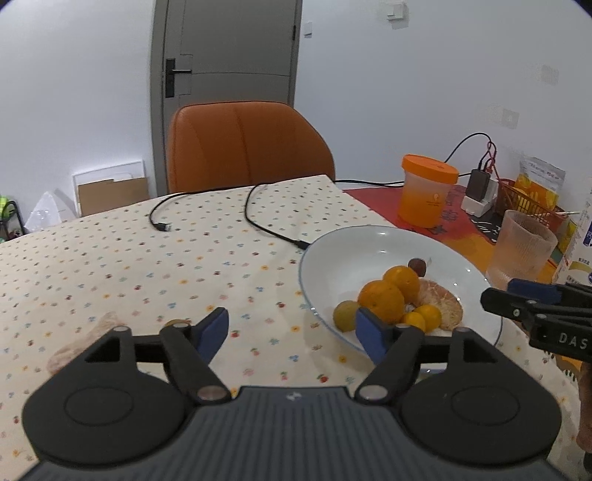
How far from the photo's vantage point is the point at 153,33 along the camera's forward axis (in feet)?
3.31

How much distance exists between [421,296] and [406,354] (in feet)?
0.65

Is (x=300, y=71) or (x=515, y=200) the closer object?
(x=515, y=200)

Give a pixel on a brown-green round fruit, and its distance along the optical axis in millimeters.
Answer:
(346, 315), 209 millimeters

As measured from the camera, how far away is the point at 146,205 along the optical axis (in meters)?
0.41

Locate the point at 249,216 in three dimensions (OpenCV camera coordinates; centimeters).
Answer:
(-6.5, -4.6, 41.1)

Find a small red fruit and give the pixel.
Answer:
(418, 266)

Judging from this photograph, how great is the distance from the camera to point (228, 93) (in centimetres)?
141.1

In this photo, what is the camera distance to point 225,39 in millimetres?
1220

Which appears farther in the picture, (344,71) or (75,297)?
(344,71)

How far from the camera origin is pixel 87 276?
0.26 metres

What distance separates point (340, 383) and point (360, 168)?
1174 mm

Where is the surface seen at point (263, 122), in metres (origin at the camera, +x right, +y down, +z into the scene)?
(-0.076, -0.323, 0.662)

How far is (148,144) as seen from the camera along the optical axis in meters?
1.36

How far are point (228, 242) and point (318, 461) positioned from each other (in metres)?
0.32

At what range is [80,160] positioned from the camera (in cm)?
118.3

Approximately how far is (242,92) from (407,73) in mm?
996

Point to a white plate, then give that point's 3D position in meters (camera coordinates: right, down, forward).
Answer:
[315, 259], at (0.021, 0.012, 0.269)

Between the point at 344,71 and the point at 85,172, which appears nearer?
the point at 344,71

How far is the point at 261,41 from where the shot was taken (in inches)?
51.61
